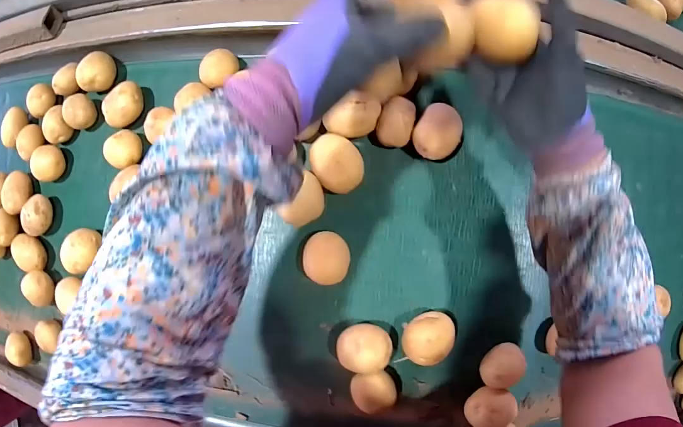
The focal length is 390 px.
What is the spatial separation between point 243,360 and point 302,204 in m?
0.207

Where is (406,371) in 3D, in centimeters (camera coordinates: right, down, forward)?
(7.7, 18.4, 42.2)

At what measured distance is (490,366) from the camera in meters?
0.391

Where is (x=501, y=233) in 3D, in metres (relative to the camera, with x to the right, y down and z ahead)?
(0.189, 0.024, 0.429)

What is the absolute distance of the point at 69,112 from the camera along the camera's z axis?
415 mm

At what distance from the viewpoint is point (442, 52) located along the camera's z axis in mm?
245

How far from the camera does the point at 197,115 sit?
18.3cm

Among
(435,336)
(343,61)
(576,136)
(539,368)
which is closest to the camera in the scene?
(343,61)

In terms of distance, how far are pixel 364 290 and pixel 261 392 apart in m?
0.181

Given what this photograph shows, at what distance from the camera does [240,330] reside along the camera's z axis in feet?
1.435

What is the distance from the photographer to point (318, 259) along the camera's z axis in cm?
40.3

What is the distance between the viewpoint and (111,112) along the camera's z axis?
0.418 m

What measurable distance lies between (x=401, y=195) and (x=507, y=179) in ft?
0.437

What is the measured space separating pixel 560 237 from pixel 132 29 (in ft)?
1.772

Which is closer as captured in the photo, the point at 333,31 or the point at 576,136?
the point at 333,31

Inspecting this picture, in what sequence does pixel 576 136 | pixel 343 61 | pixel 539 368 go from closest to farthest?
pixel 343 61, pixel 576 136, pixel 539 368

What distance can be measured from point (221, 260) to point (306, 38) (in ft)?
0.438

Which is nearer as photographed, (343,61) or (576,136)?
(343,61)

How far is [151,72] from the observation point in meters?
0.457

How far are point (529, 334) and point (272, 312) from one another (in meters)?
0.317

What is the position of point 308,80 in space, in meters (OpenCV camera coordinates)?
(-0.018, -0.072, 0.200)

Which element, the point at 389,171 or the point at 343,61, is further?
the point at 389,171

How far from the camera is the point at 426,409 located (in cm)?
42.1
